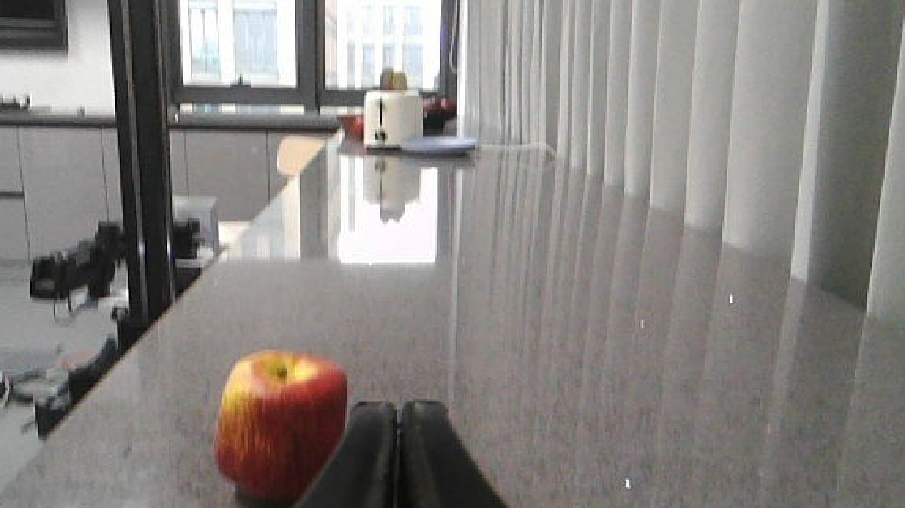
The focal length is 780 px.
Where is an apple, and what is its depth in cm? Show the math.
Position in the image: (281, 422)
Endpoints: (265, 498), (295, 353)
Size in pixels = sqrt((295 - 265)**2 + (498 - 353)**2) = 148 px
Actual size ~ 7.6 cm
Depth = focal length * actual size / size in pixels = 780 * 7.6 / 148 = 40.1 cm
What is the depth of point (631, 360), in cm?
61.1
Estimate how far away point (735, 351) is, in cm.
63.2
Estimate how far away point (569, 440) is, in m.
0.471
